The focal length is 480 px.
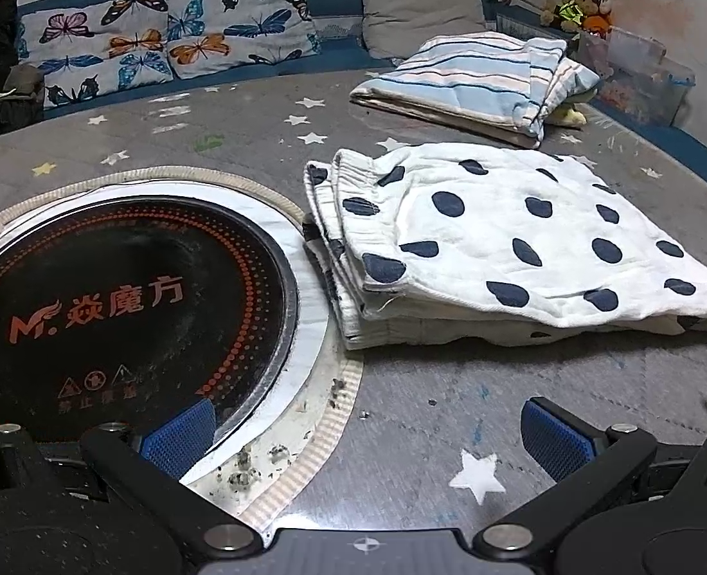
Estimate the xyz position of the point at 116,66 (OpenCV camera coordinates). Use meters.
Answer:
(-0.814, -0.748, 1.363)

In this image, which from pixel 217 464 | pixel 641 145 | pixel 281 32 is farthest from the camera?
pixel 281 32

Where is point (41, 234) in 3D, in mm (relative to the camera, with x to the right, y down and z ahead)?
(-227, -38, 293)

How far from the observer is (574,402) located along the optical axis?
0.695 ft

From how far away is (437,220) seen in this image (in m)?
0.25

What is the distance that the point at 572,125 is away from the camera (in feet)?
1.57

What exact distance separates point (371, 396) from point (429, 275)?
6.0 cm

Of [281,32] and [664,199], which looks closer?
[664,199]

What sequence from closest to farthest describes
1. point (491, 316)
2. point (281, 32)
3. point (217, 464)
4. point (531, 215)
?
point (217, 464) → point (491, 316) → point (531, 215) → point (281, 32)

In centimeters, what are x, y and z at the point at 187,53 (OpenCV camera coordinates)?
(-59.8, -82.8, 148.7)

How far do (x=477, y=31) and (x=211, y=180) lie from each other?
1972mm

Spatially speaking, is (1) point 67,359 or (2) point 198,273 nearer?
(1) point 67,359

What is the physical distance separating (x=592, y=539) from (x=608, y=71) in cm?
185.2

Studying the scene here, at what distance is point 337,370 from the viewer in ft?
0.73

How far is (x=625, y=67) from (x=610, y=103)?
15.1 cm

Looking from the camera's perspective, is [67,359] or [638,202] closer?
[67,359]

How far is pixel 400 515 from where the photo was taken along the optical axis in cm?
17.0

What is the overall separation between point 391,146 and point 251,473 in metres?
0.31

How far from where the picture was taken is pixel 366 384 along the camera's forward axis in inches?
8.52

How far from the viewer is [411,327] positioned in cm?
21.8

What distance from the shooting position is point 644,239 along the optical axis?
27.5cm

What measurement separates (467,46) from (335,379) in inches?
18.05

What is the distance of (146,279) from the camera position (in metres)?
0.27
